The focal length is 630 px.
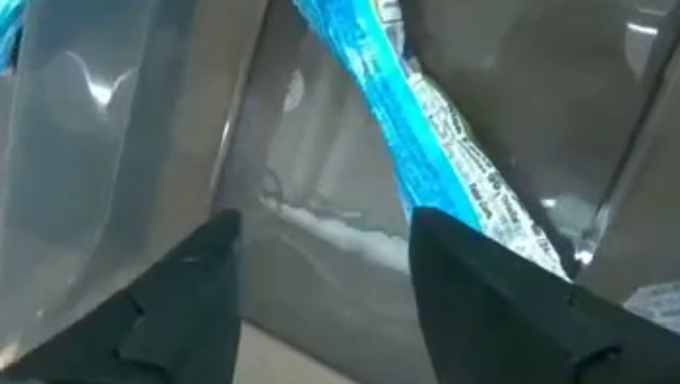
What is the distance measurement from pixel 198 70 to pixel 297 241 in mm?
70

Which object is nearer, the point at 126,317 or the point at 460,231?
the point at 126,317

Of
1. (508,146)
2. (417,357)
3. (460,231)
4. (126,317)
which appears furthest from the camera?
(417,357)

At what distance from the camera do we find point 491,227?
6.79 inches

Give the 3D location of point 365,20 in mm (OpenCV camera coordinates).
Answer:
(7, -46, 167)

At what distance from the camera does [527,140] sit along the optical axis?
19.1 cm

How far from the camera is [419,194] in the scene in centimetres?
17.4

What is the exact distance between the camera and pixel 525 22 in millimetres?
184

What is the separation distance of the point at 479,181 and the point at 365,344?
81mm

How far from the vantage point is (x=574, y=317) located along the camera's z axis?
7.3 centimetres

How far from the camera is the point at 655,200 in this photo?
18.1 centimetres

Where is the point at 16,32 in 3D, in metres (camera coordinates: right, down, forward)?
(-0.122, -0.060, 0.223)

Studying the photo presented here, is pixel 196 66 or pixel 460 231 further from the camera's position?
pixel 196 66

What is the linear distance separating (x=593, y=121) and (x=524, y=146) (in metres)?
0.020

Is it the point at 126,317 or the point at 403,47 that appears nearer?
the point at 126,317

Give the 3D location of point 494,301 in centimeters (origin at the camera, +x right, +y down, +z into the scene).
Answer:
(1.8, 1.3, 8.0)

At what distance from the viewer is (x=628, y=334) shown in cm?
7.0

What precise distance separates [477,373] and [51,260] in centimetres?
13.3

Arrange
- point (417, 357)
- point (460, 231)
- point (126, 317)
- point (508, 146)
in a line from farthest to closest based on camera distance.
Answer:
point (417, 357) → point (508, 146) → point (460, 231) → point (126, 317)

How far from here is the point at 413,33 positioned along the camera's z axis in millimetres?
194

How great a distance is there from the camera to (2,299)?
0.539ft

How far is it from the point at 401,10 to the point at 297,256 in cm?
9.2

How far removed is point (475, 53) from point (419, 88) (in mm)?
34
